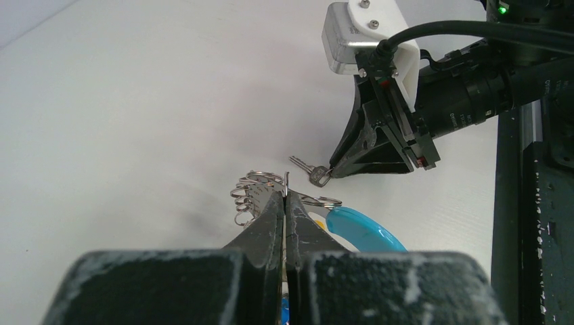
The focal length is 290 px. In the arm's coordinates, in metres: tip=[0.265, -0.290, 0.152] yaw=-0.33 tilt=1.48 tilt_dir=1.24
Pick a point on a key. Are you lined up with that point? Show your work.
Key: at (319, 172)
Spot straight below the gripper: (287, 272)
Error right in the image ≈ 0.036 m
Error up in the image ≈ 0.105 m
Image right, in the arm's axes = (cos(yaw), sin(yaw)) = (cos(-0.33), sin(-0.33)) = (0.946, -0.324)
Image up, in the arm's axes = (-sin(yaw), cos(yaw)) = (0.324, 0.946)
Move = error right * image right + error up * image up = 0.036 * (0.946, -0.324) + 0.105 * (0.324, 0.946) = (0.068, 0.088) m
New position = tip + move = (0.265, -0.290) + (0.068, 0.088) = (0.333, -0.202) m
Distance to move = sqrt(0.068^2 + 0.088^2) = 0.111 m
Lined up (within 0.02 m)? 0.111 >= 0.02, so no
